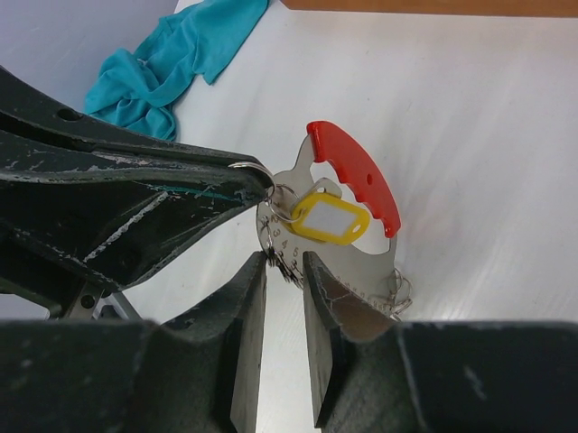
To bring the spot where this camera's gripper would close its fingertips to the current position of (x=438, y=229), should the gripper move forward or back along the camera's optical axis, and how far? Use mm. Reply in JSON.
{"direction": "forward", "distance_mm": 88}

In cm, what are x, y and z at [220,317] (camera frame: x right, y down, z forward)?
(-1.5, 2.2, 7.9)

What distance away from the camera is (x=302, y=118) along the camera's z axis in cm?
33.8

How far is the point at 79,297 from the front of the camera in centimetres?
14.5

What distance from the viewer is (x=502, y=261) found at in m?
0.21

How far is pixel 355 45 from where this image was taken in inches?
12.41

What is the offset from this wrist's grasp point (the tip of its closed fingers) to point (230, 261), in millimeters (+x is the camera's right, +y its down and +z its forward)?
(-58, 28, 213)

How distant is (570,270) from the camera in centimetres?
18.9

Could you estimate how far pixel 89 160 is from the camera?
4.71 inches

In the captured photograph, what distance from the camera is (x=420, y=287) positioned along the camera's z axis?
0.778 feet

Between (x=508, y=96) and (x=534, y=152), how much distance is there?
43 mm

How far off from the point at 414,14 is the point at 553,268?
217mm

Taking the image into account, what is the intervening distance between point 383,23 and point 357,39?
25 mm

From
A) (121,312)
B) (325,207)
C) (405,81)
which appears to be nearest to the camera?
(325,207)

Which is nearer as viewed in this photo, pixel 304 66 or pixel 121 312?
pixel 304 66

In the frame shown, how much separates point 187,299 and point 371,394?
381 millimetres

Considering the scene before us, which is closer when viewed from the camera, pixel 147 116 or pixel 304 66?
pixel 304 66

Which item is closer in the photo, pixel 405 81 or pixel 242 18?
pixel 405 81

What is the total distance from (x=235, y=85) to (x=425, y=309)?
0.33 m

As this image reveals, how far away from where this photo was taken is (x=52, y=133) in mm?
124

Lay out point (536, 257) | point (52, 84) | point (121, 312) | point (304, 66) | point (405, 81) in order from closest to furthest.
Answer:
point (536, 257)
point (405, 81)
point (304, 66)
point (121, 312)
point (52, 84)

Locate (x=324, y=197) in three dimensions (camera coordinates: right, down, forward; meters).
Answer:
(0.016, -0.009, 0.155)

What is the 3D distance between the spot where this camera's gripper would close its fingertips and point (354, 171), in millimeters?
69

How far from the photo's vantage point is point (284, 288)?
0.31 meters

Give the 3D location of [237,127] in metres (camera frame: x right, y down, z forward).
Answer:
(-0.059, -0.102, 0.400)

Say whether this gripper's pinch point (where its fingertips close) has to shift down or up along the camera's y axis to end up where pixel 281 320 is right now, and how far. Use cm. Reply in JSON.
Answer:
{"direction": "down", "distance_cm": 7.3}

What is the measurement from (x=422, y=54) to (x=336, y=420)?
0.918 ft
